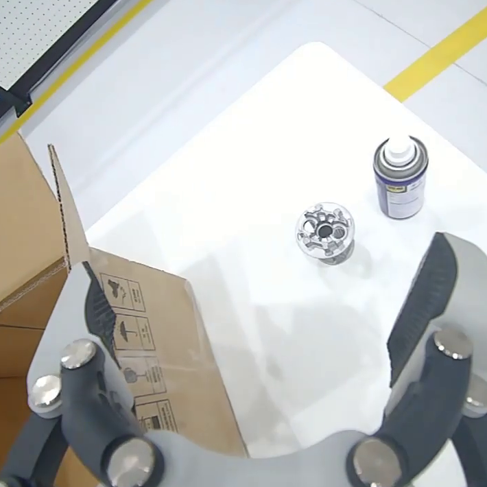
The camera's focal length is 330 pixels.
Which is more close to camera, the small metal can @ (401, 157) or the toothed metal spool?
The small metal can
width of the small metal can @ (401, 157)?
4.2 cm
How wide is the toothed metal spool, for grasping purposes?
5.7 cm
